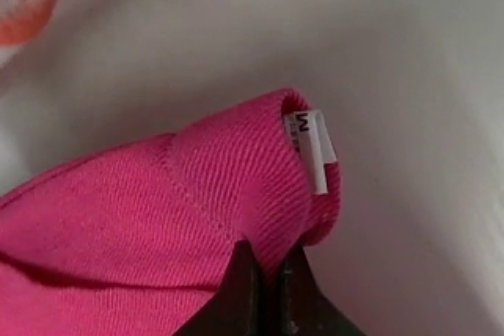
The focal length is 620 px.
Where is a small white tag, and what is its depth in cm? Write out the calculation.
Location: (305, 126)
Endpoints: (301, 112), (327, 192)
Apparent size = √((327 - 301)² + (192 - 112)²) = 84 px
Real size ≈ 2.0 cm
Distance from the camera = focal length · real size / apparent size = 620 · 2.0 / 84 = 14.8 cm
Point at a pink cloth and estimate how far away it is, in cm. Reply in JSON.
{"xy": [79, 273], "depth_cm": 22.7}
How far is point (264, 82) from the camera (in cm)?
23.5
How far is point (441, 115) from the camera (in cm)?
21.7
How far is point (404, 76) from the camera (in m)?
0.22
